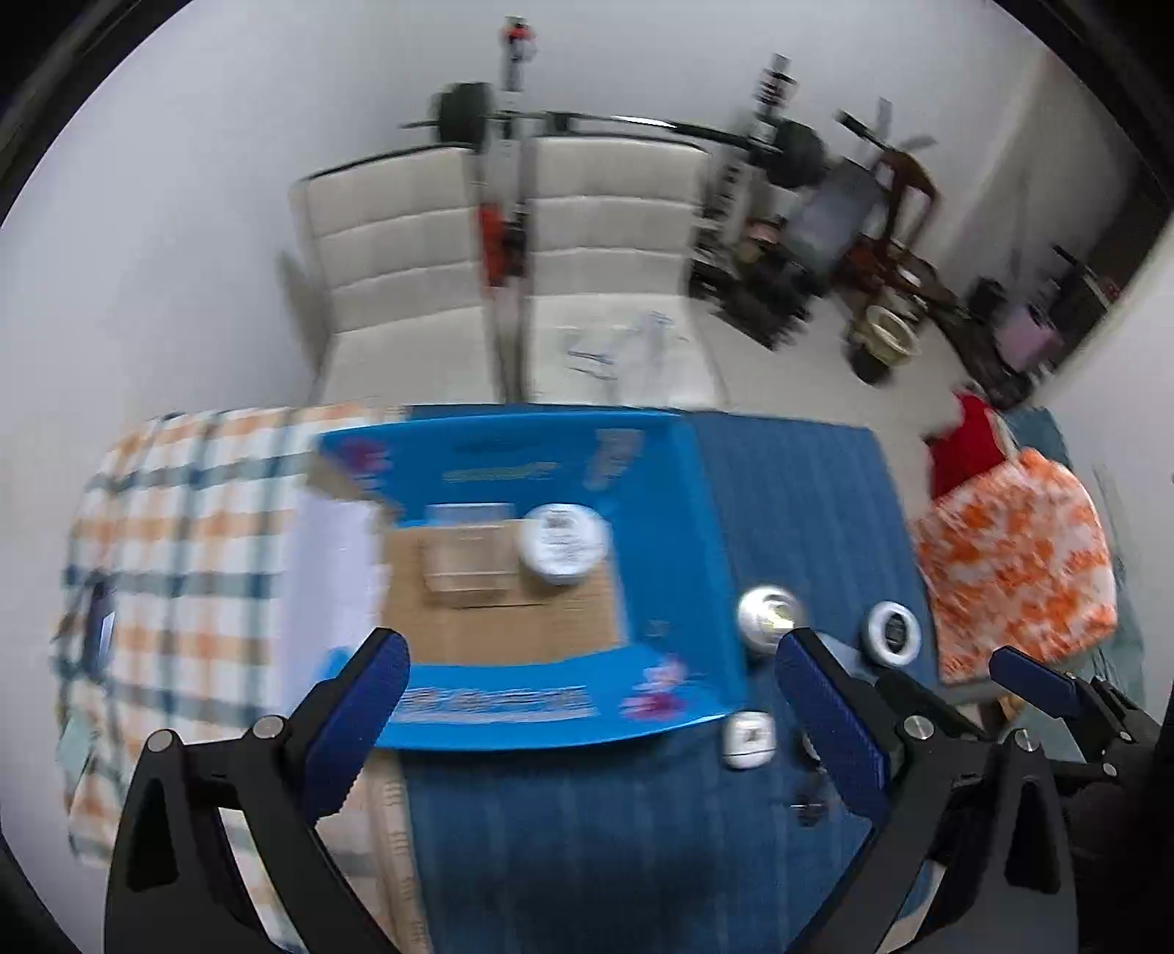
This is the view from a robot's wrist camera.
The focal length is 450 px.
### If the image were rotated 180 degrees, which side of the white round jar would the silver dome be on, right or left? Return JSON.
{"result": "left"}

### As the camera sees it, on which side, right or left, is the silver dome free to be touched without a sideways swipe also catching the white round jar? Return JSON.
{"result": "right"}

